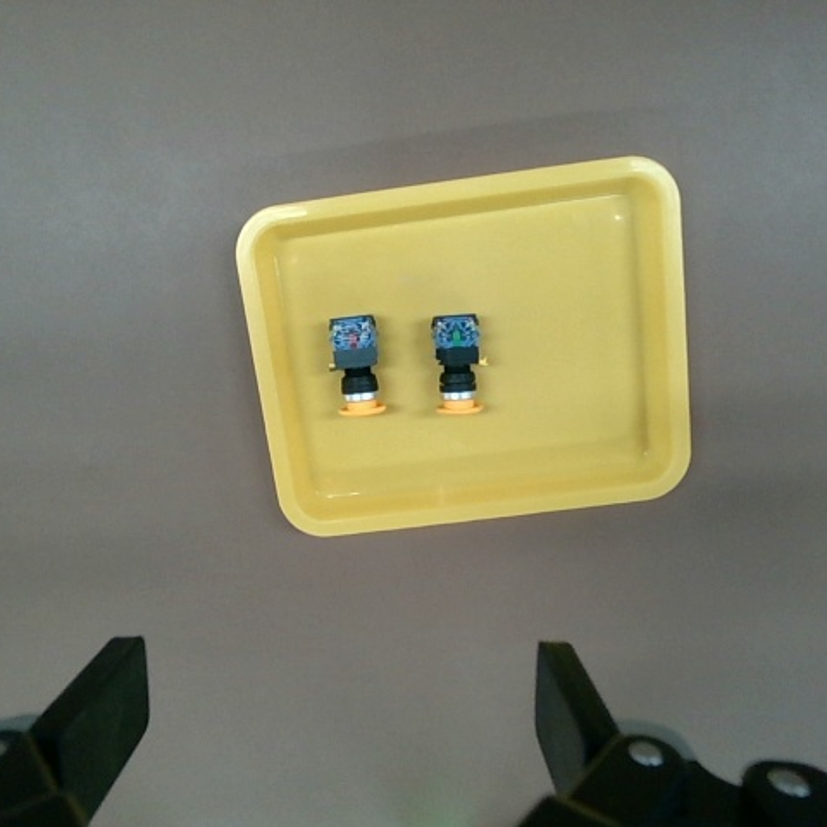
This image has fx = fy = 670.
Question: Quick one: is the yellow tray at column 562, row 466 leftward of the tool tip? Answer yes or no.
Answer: No

